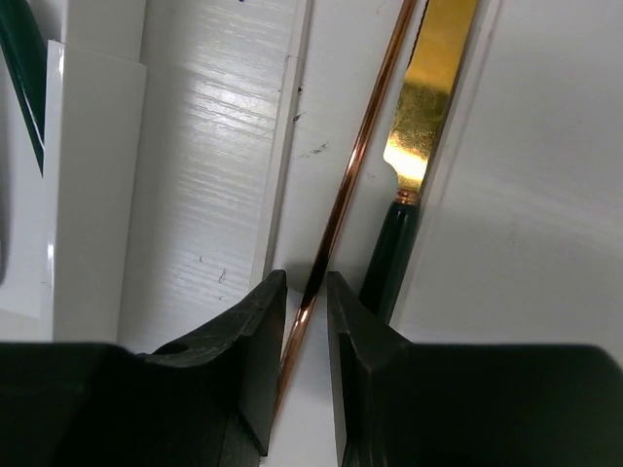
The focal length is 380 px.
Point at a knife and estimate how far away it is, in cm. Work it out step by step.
Location: (424, 101)
Endpoints: (384, 149), (430, 161)
Apparent size = √((430 - 384)² + (161 - 149)²) = 48 px
Physical size ≈ 1.6 cm
Depth = focal length · physical size / apparent size = 380 · 1.6 / 48 = 12.7 cm
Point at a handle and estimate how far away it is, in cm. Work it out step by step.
Location: (396, 237)
Endpoints: (373, 252), (407, 262)
Apparent size = √((407 - 373)² + (262 - 252)²) = 35 px
Physical size ≈ 1.3 cm
Depth = focal length · physical size / apparent size = 380 · 1.3 / 35 = 14.1 cm
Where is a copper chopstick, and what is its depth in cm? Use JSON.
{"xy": [316, 276], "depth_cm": 15.1}
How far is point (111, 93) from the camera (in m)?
0.117
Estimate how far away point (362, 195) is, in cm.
14.1
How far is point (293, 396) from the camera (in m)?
0.169
